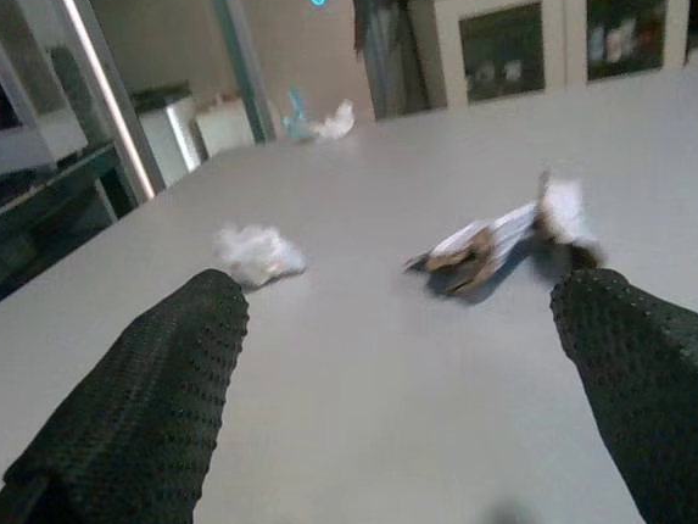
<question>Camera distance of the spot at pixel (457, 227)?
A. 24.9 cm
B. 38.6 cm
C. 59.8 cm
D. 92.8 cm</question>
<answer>B</answer>
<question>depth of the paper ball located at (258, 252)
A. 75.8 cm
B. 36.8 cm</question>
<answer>B</answer>
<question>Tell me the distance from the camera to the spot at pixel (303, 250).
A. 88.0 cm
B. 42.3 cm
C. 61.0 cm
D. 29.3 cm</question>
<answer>B</answer>
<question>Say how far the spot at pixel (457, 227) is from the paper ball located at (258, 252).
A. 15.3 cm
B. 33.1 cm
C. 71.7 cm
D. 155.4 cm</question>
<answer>A</answer>
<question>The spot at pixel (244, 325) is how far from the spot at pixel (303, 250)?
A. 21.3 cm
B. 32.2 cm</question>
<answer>B</answer>
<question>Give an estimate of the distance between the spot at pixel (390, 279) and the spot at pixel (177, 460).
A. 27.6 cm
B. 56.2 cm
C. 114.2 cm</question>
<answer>A</answer>
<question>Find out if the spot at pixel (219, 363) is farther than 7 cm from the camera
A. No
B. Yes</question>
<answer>B</answer>
